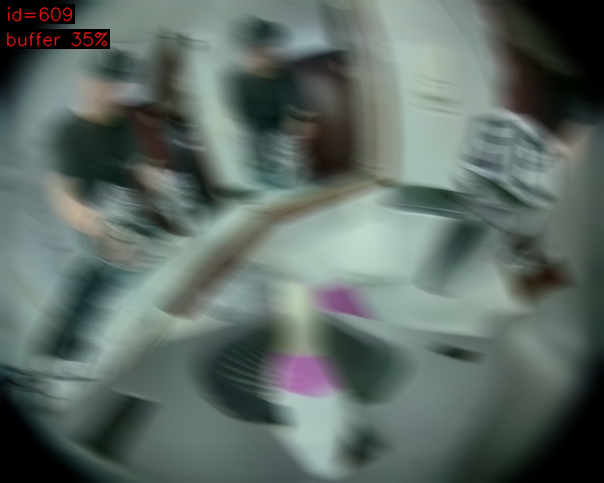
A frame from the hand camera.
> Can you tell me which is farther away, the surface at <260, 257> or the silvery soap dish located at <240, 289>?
It's the surface at <260, 257>.
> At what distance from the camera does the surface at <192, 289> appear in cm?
Approximately 16.3 centimeters.
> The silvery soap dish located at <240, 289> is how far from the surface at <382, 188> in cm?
Straight line: 40.5 centimeters.
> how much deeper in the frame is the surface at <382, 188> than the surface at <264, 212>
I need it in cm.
Just about 5.9 centimeters.
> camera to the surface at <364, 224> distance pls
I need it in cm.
It's about 29.6 centimeters away.
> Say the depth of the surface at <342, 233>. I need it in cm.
About 32.2 centimeters from the camera.
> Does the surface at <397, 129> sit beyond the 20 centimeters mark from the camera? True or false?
true
